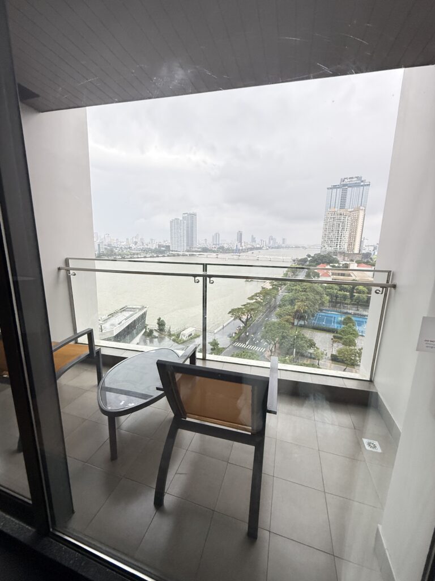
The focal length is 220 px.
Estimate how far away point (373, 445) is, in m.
1.352
